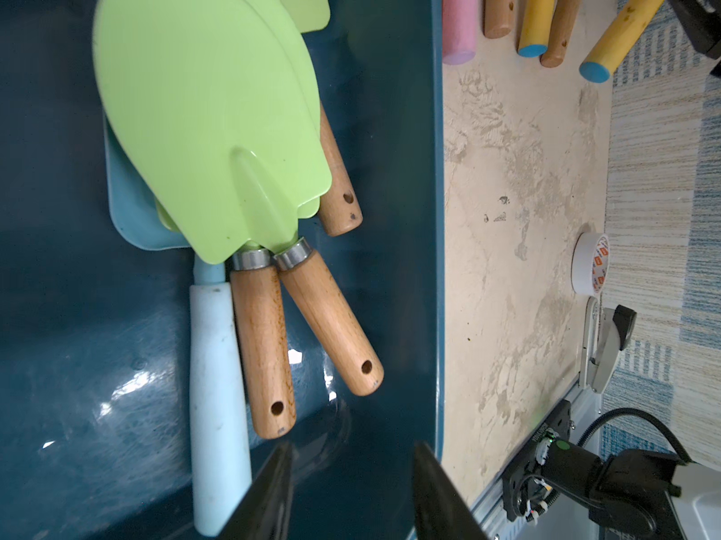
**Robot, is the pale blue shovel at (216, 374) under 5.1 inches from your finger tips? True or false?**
true

